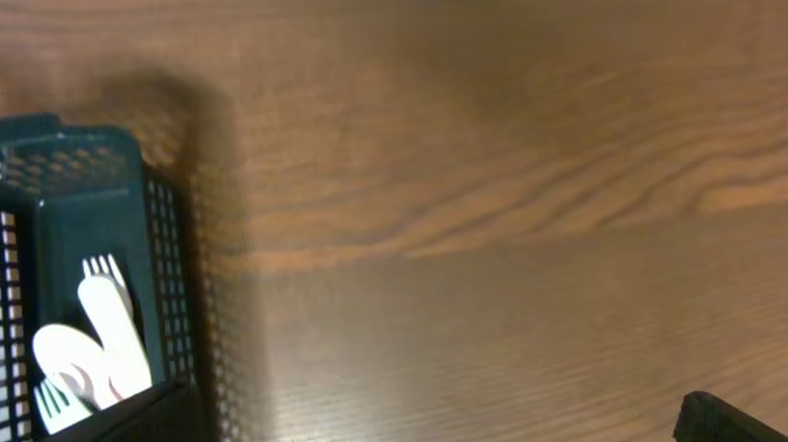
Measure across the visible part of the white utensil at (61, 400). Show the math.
True span ~ 2.3 cm
Edge pixels: (39, 411), (74, 394)
Apparent span = sqrt((74 - 39)**2 + (411 - 394)**2) = 39 px
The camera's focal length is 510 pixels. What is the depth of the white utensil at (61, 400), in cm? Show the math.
Distance = focal length * true span / apparent span = 510 * 2.3 / 39 = 30.1 cm
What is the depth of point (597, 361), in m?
0.36
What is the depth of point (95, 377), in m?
0.33
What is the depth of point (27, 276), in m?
0.34
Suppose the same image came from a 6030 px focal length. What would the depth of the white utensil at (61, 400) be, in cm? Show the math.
Distance = focal length * true span / apparent span = 6030 * 2.3 / 39 = 355.6 cm
